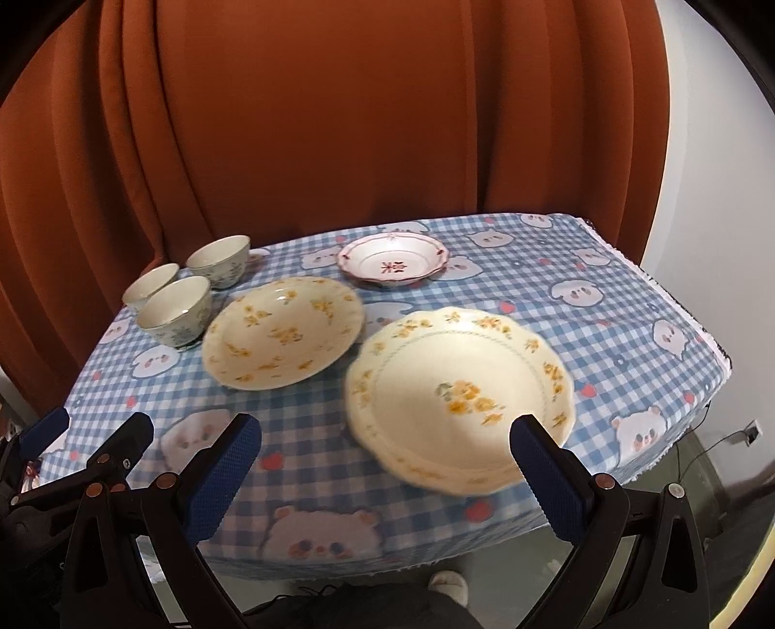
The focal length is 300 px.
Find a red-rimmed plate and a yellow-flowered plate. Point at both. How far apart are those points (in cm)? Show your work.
Red-rimmed plate: pixel (394, 258), depth ≈ 49.9 cm
Yellow-flowered plate: pixel (437, 389), depth ≈ 28.9 cm
Difference across the image ≈ 18.6 cm
Depth difference = 49.9 - 28.9 = 21.0 cm
Straight-line distance = √(difference across the image² + depth difference²) = √(18.6² + 21.0²) = 28.1 cm
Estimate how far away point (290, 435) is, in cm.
26.5
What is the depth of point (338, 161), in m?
0.52
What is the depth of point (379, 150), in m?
0.52
